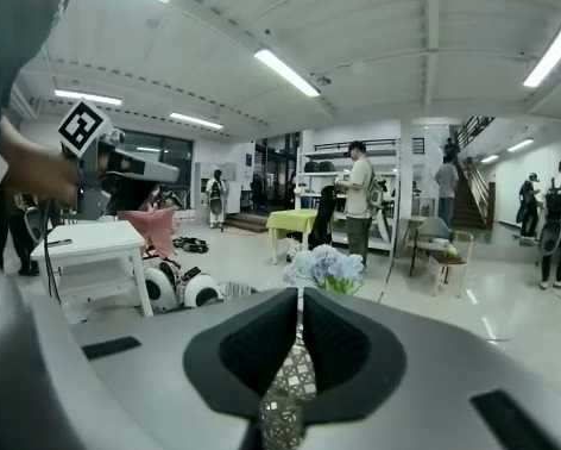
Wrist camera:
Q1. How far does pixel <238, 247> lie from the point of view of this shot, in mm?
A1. 3285 millimeters or so.

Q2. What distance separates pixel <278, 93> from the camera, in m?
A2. It's about 2.735 meters away.

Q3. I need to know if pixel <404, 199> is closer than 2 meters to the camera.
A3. no

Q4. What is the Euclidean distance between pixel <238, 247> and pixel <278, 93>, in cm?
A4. Somewhere around 290.6 centimeters.

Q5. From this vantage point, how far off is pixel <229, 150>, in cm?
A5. It's 511.3 centimeters away.

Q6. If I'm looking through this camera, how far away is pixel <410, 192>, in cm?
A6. 258.3 centimeters or so.

